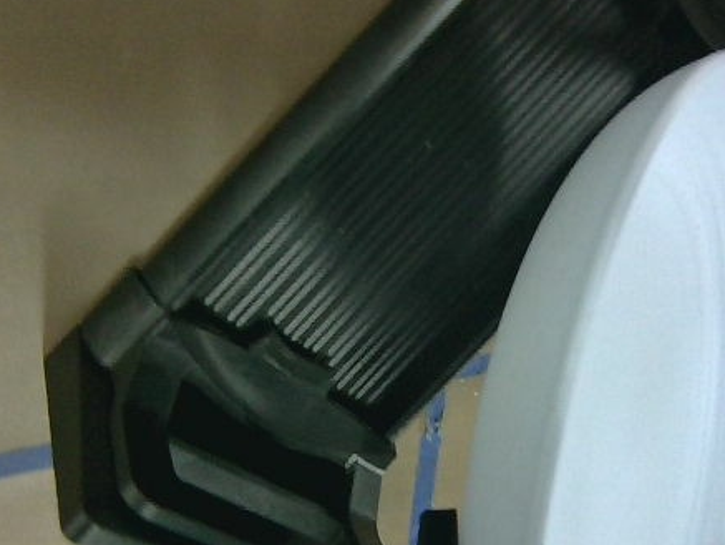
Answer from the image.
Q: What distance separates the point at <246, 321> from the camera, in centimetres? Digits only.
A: 24.3
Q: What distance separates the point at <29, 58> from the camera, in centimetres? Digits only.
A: 19.8
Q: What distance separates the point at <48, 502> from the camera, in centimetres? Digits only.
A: 26.0
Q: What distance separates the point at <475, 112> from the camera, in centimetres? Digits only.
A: 24.1
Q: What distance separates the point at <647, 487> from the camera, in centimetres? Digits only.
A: 21.3
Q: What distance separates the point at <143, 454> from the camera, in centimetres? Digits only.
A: 19.9
